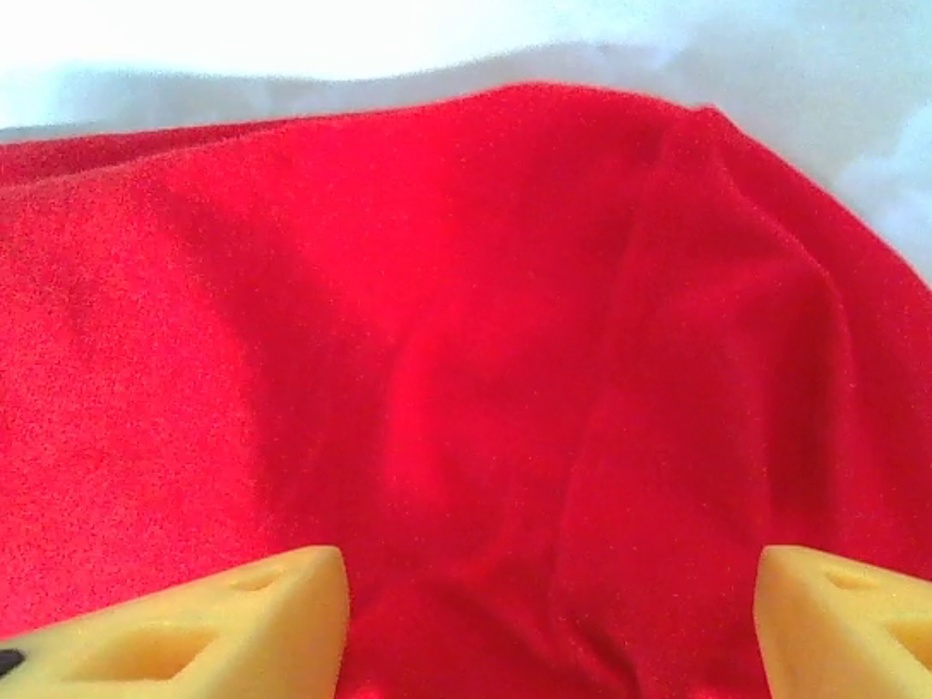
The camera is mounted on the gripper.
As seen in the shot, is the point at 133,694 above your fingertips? no
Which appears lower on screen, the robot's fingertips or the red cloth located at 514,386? the robot's fingertips
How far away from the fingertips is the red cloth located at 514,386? approx. 2.0 in
